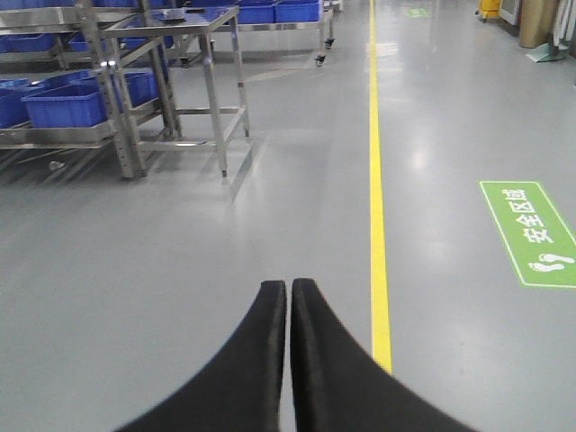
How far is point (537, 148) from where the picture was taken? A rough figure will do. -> 245 cm
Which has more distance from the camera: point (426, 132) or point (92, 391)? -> point (426, 132)
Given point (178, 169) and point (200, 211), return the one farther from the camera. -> point (178, 169)
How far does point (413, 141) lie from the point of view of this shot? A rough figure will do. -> 262 cm
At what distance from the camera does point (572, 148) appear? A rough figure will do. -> 242 cm
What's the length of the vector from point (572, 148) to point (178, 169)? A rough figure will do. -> 217 cm
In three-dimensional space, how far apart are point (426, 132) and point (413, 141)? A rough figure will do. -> 16 cm
